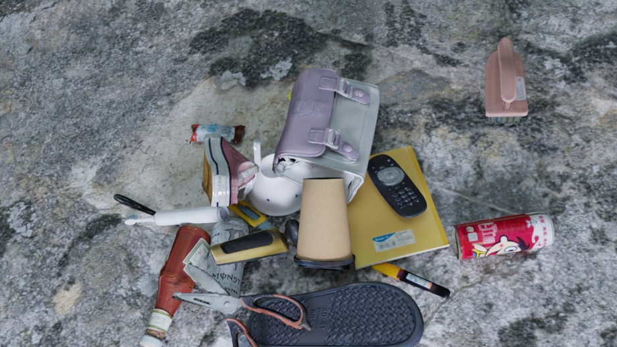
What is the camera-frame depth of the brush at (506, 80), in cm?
100.5
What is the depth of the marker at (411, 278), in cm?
91.4
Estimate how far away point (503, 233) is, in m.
0.867
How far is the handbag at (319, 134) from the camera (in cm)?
98.7
